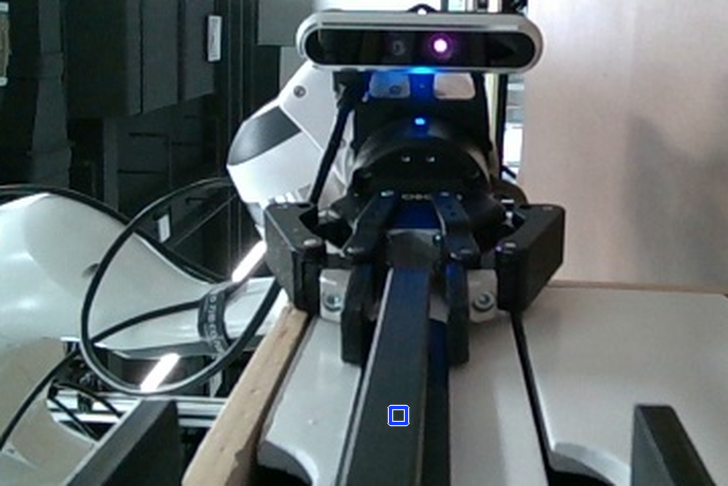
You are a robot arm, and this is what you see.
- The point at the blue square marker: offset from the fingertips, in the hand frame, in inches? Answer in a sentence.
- In gripper coordinates, the offset from the fingertips to the point at the blue square marker is 0.1 inches left, 0.0 inches up and 0.0 inches forward.
